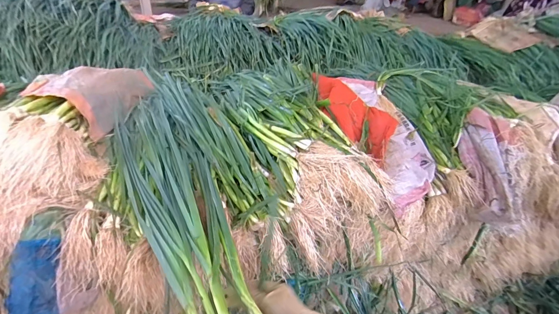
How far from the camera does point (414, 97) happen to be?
92.2 centimetres

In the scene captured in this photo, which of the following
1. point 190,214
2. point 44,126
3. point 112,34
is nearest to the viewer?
point 190,214

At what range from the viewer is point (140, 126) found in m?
0.76

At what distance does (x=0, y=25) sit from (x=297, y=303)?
5.264 ft

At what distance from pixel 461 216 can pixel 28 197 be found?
37.90 inches

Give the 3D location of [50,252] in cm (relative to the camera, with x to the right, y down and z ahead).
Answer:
(-45.8, 19.1, 58.8)

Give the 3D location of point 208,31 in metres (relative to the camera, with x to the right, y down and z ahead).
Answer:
(-0.368, -0.654, 1.529)

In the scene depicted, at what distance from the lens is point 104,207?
0.62m

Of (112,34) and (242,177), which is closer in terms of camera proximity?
(242,177)

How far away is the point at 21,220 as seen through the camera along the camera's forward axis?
58.9 cm

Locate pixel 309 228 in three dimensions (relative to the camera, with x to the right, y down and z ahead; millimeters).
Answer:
(64, 149, 616)

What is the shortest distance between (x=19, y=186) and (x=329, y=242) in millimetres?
637

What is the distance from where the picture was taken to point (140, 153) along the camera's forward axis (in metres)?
0.70

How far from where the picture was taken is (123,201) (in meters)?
0.63

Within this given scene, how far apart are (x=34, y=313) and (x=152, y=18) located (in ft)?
5.56

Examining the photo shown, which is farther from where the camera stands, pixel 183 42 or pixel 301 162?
pixel 183 42

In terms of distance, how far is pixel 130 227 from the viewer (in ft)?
1.95

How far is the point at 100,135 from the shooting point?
0.74 m

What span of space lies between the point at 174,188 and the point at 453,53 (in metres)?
1.96

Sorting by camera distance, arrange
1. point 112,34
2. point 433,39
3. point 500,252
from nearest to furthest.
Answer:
point 500,252 → point 112,34 → point 433,39

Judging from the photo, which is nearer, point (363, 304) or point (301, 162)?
point (301, 162)

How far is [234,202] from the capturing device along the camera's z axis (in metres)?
0.64

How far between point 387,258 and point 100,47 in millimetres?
1439
